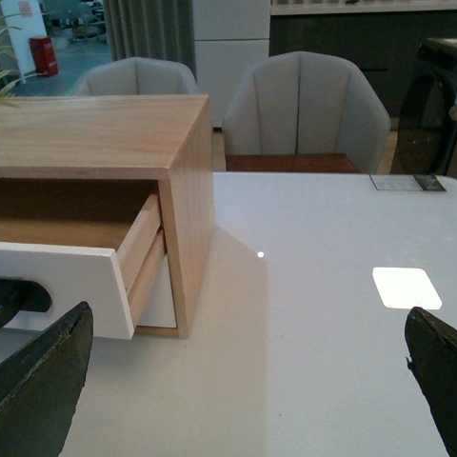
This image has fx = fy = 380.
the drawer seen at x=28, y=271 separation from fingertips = 211 millimetres
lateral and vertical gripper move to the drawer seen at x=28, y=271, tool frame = 139 millimetres left, 83 millimetres down
